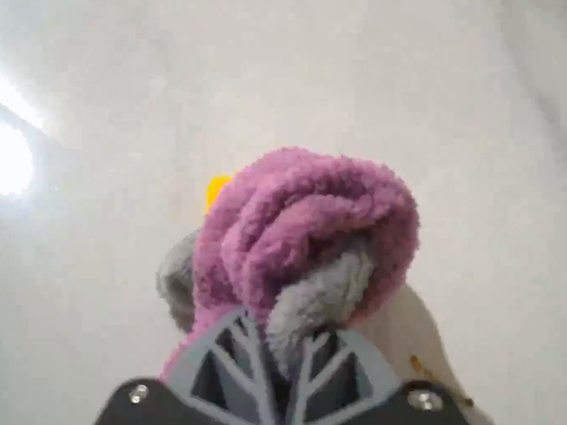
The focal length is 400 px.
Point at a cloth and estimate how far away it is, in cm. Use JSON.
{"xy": [307, 235], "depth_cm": 9.8}
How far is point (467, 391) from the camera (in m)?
0.142
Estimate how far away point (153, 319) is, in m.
0.141
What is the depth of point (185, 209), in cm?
17.0
